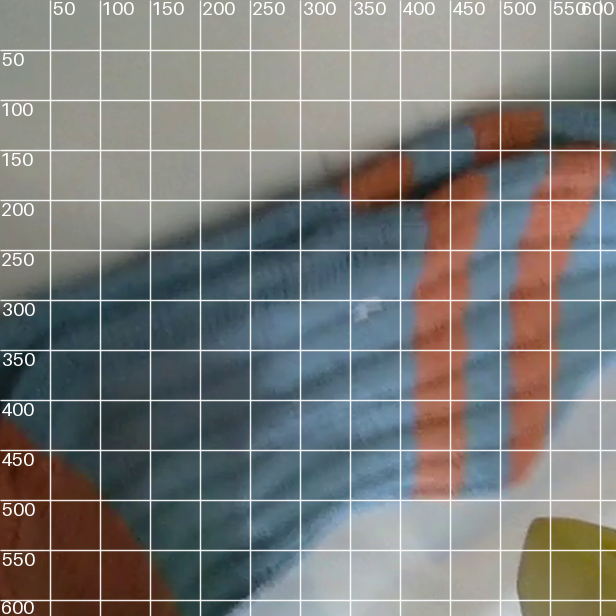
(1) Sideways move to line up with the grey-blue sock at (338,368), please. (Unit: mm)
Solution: right: 15
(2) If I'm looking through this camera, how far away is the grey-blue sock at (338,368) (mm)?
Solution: 115
